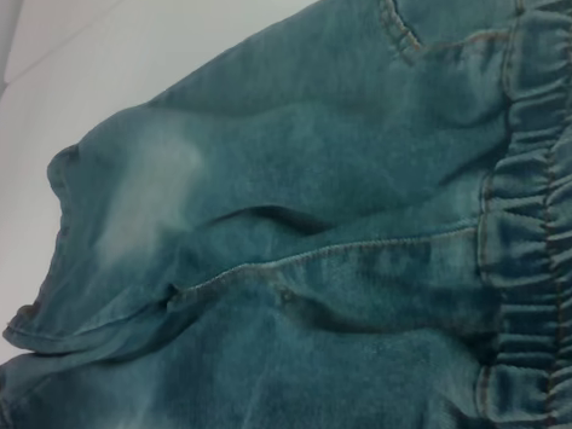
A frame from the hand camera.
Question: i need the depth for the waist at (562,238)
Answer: Close to 230 mm.

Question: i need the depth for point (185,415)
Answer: Close to 377 mm.

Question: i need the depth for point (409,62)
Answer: Close to 312 mm.

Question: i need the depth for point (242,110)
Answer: Close to 423 mm.

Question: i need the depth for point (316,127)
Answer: Close to 330 mm.

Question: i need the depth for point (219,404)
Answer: Close to 358 mm.

